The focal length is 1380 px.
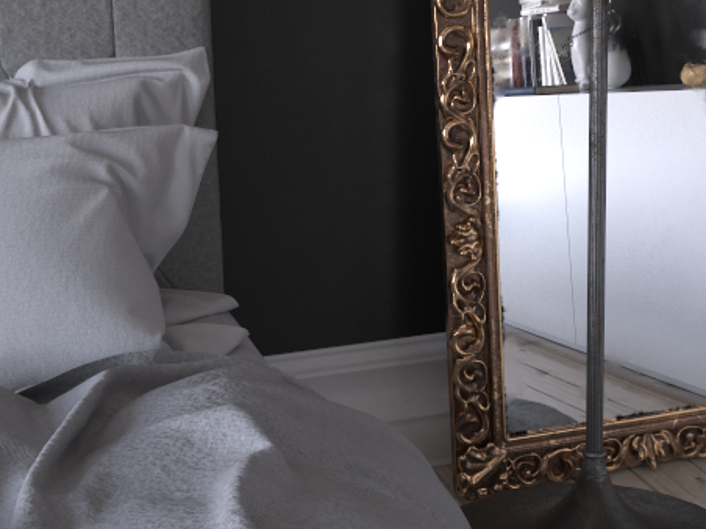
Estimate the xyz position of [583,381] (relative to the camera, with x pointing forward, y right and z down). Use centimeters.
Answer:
(330, 54, 27)

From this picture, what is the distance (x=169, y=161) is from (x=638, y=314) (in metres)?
1.30

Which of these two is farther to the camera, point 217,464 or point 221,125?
point 221,125

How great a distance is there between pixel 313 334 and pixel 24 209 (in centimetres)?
111

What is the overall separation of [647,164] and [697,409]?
62 centimetres

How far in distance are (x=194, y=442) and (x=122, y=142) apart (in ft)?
2.50

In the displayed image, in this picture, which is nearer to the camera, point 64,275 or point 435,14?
point 64,275

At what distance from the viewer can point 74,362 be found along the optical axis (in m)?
2.25

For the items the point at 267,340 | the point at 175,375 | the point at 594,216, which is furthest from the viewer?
the point at 267,340

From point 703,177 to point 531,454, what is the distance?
0.77 m

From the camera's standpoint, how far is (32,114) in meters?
2.58

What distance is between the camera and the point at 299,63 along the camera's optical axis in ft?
10.1

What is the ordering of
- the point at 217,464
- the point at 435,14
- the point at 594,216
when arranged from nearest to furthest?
1. the point at 217,464
2. the point at 594,216
3. the point at 435,14

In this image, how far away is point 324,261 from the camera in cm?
323

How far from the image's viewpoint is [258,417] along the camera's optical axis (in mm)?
1970

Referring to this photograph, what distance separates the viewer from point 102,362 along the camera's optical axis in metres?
2.26

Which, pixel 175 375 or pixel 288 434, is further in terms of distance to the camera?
pixel 175 375

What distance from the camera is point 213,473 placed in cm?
182

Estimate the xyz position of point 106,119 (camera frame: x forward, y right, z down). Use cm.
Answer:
(266, -48, -28)

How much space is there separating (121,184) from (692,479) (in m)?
1.62

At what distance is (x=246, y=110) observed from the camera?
10.1 ft

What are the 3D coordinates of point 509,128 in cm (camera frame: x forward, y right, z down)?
(313, 36, -31)

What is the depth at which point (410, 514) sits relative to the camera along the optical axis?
6.12ft
